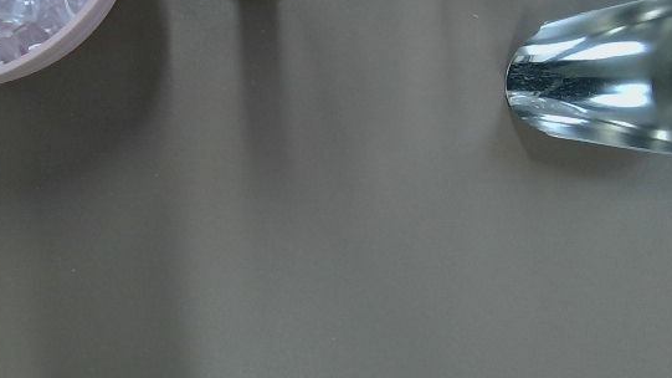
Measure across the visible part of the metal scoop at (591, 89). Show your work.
True size ≈ 8.2 cm
Endpoints: (591, 11), (591, 143)
Size in the image = 143 − 11 = 132 px
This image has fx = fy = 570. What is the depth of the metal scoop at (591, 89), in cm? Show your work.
Depth = focal length × true size / size in the image = 570 × 8.2 / 132 = 35.4 cm
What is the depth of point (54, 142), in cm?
35.5
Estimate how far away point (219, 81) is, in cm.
36.2
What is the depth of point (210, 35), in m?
0.363
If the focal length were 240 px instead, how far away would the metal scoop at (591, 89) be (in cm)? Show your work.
Depth = focal length × true size / size in the image = 240 × 8.2 / 132 = 14.9 cm
